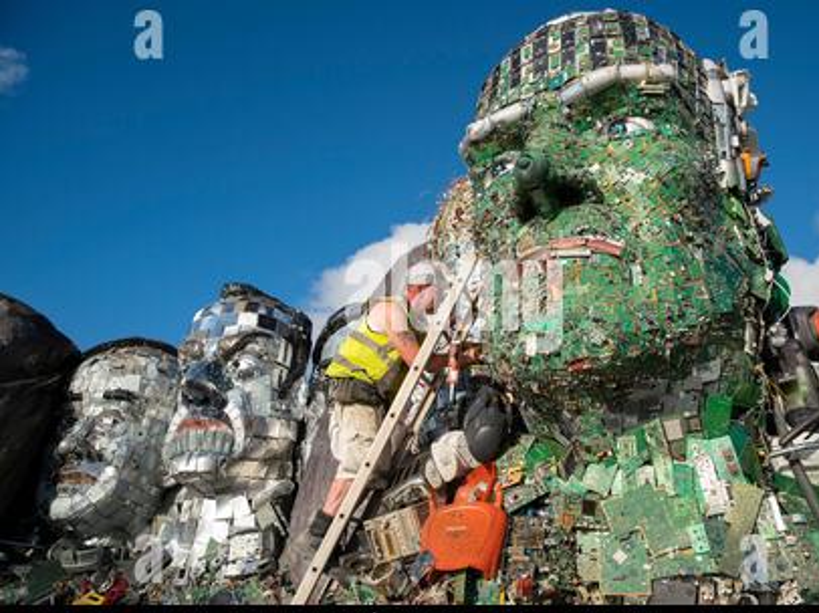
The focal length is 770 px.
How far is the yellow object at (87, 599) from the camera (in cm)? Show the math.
Endpoints: (72, 601), (107, 601)
True size ~ 27.2 cm
Size in pixels = 107 - 72 = 35 px
Distance = focal length * true size / size in pixels = 770 * 27.2 / 35 = 598.4 cm
